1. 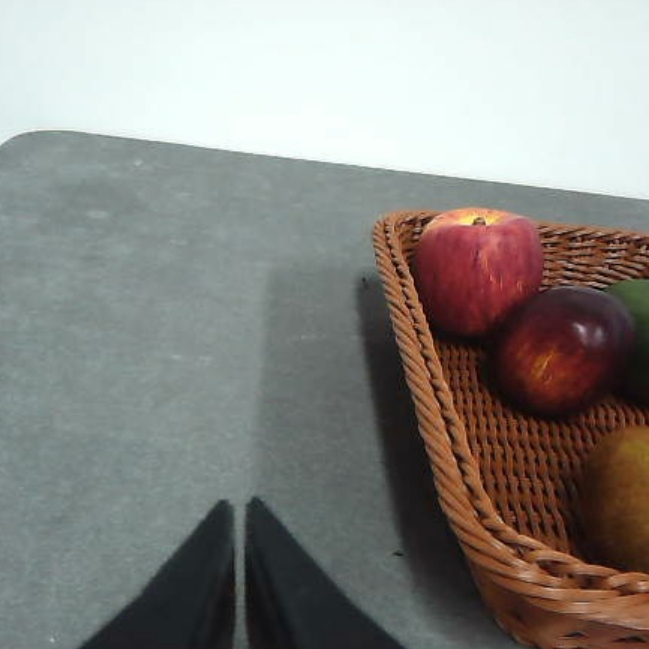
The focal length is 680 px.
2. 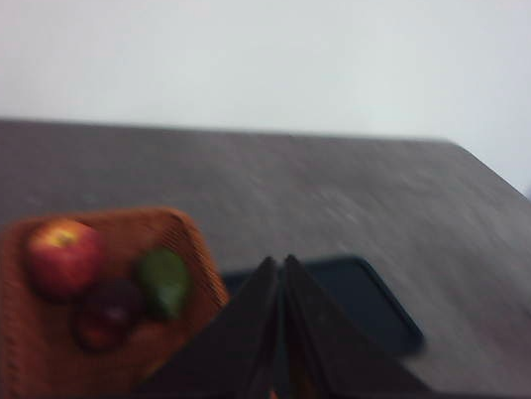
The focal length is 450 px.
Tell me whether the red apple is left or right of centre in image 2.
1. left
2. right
1
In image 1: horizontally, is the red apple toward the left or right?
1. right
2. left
1
